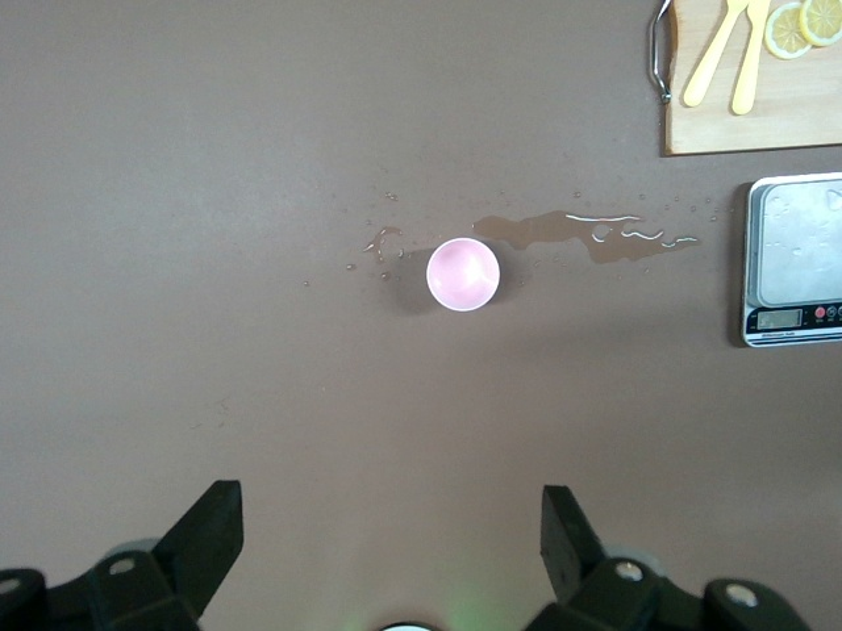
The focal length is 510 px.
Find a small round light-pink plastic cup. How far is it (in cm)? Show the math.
Pixel: (463, 270)
Endpoints: (426, 274), (499, 274)
Size in pixels = 499 - 426 = 73 px
Actual size ≈ 7.8 cm
Distance = focal length * actual size / size in pixels = 510 * 7.8 / 73 = 54.5 cm
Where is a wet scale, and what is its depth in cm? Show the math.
Pixel: (793, 216)
Endpoints: (792, 176), (792, 343)
Size in pixels = 343 - 176 = 167 px
Actual size ≈ 20.2 cm
Distance = focal length * actual size / size in pixels = 510 * 20.2 / 167 = 61.7 cm
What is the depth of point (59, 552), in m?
0.676
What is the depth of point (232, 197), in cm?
59.4
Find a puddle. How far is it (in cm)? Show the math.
Pixel: (609, 242)
Endpoints: (473, 229), (695, 245)
Size in pixels = sqrt((695 - 473)^2 + (245 - 229)^2) = 223 px
Actual size ≈ 27.4 cm
Distance = focal length * actual size / size in pixels = 510 * 27.4 / 223 = 62.7 cm
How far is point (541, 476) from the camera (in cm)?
67.5
